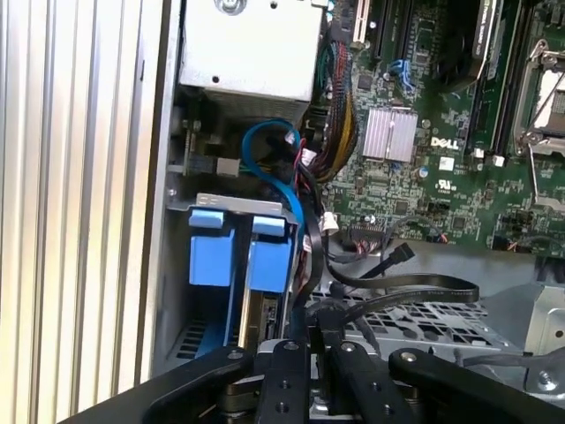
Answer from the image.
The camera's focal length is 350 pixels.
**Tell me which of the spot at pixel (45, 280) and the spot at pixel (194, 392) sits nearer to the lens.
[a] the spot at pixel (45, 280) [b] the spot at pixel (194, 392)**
[b] the spot at pixel (194, 392)

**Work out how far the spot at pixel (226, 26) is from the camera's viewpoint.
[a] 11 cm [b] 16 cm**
[b] 16 cm

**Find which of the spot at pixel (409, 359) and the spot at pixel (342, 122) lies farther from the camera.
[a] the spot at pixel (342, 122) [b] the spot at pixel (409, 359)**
[a] the spot at pixel (342, 122)

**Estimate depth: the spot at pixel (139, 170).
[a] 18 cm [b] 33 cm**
[b] 33 cm

